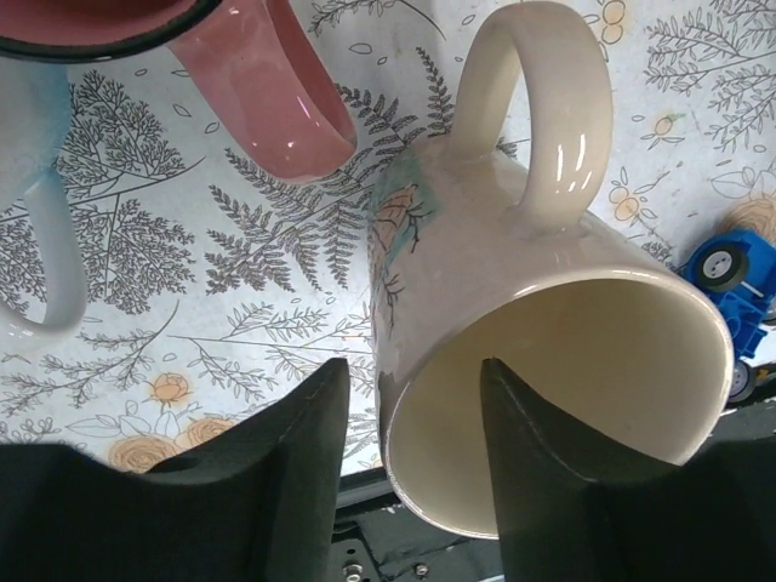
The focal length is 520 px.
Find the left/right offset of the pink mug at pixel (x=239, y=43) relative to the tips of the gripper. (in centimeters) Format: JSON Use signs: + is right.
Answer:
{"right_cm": -3.3}
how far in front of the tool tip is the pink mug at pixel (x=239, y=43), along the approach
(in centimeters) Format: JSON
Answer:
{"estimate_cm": 1.9}
